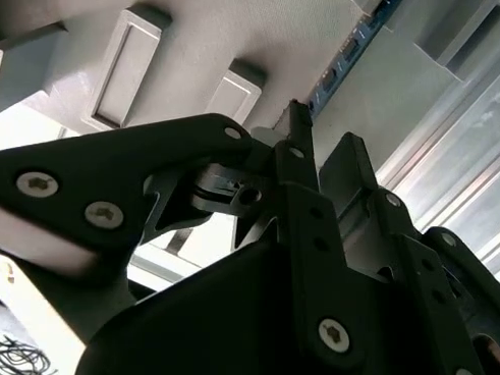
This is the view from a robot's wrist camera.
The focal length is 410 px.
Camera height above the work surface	18.1 cm
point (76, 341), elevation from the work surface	14.1 cm
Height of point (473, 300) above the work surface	10.7 cm
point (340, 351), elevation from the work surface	14.0 cm
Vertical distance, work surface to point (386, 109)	0.0 cm
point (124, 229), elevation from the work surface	12.5 cm
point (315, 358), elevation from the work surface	14.3 cm
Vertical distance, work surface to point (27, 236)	13.0 cm
